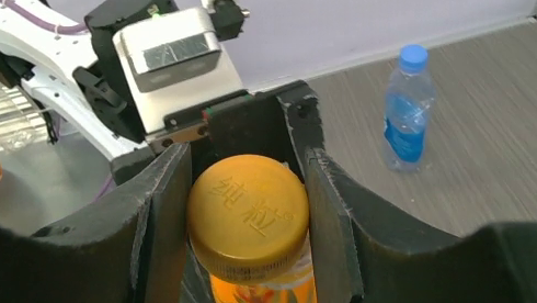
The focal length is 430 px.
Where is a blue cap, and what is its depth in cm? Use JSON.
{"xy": [411, 55], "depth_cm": 50.6}
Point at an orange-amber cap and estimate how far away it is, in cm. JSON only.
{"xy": [248, 213], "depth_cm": 12.6}
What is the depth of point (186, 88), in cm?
23.8
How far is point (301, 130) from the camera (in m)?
0.229
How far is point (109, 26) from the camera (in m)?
0.262
